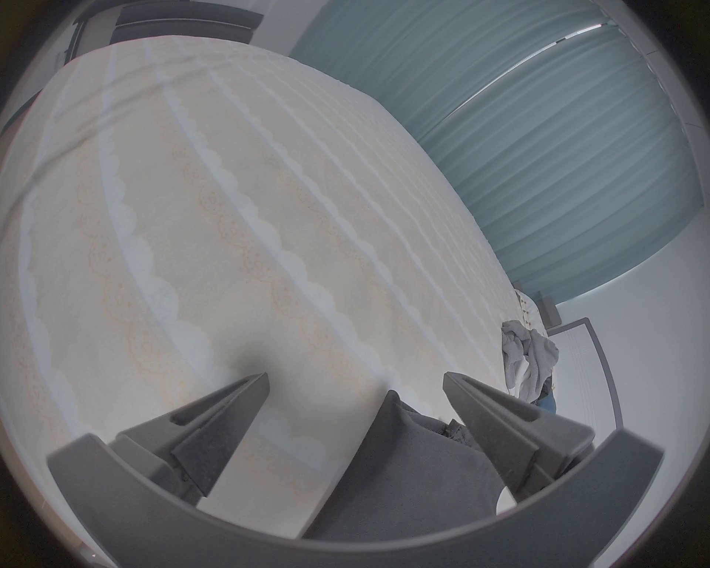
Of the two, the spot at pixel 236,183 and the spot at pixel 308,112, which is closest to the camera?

the spot at pixel 236,183

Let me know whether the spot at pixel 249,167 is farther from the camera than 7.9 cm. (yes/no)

yes

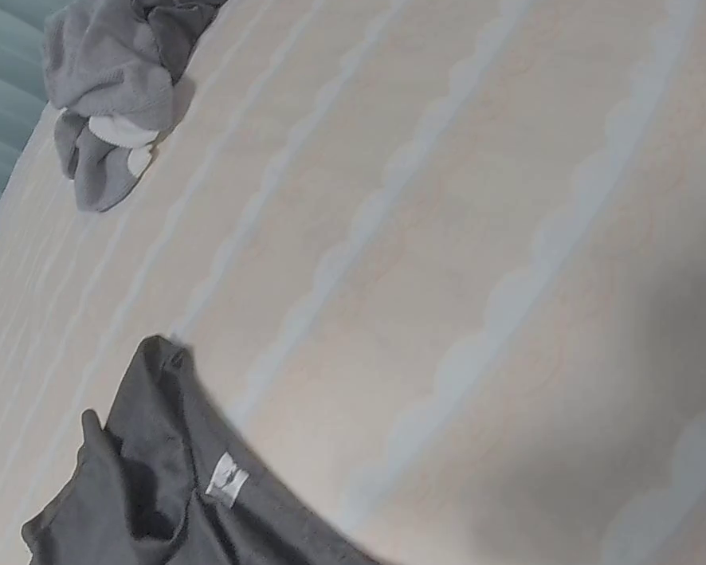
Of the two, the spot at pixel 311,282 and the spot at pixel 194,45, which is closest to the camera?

the spot at pixel 311,282

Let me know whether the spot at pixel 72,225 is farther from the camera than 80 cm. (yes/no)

no

